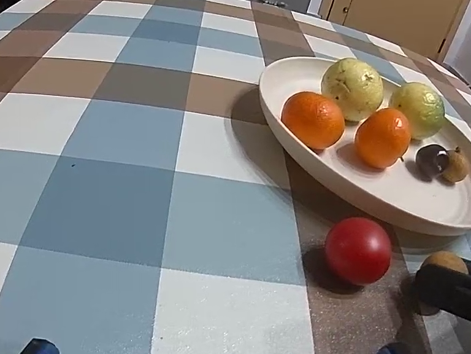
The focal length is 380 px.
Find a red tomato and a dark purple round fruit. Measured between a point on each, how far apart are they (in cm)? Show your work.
Red tomato: at (358, 246), depth ≈ 15.8 cm
Dark purple round fruit: at (433, 157), depth ≈ 23.7 cm
Gap across the image ≈ 11.1 cm
Depth gap = 23.7 - 15.8 = 7.9 cm
Distance = sqrt(gap across the image^2 + depth gap^2) = sqrt(11.1^2 + 7.9^2) = 13.6 cm
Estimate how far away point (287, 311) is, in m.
0.159
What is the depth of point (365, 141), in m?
0.225
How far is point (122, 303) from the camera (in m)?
0.146
